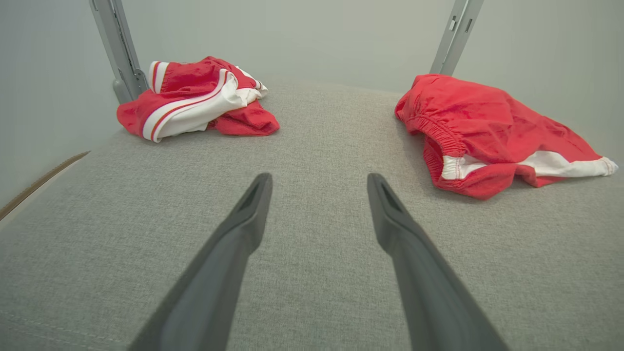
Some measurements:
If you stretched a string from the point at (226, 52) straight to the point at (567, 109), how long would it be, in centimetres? ~115.8 centimetres
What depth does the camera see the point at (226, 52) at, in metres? ~0.762 metres
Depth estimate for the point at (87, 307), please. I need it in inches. ~6.2 inches
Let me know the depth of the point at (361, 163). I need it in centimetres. ~27.5 centimetres
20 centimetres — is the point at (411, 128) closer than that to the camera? no
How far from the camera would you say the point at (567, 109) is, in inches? ~30.2 inches
